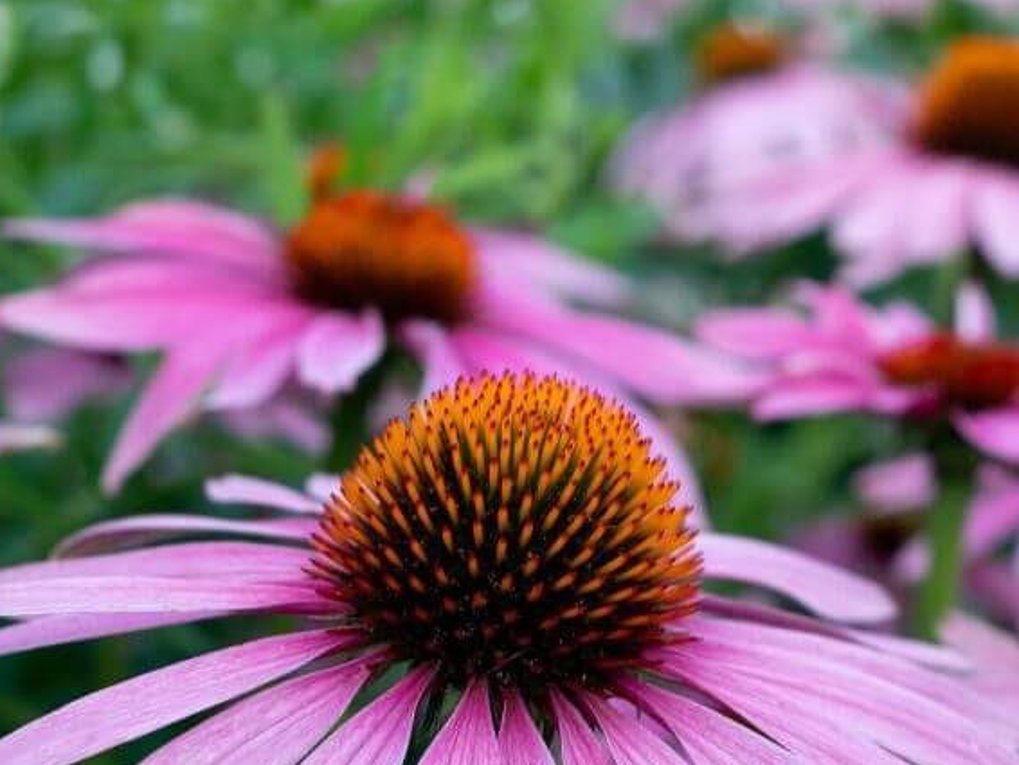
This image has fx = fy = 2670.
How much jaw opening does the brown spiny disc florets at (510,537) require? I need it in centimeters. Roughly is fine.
~3 centimeters
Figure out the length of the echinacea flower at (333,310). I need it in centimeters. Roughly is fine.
~10 centimeters
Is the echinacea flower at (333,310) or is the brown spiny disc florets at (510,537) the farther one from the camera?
the echinacea flower
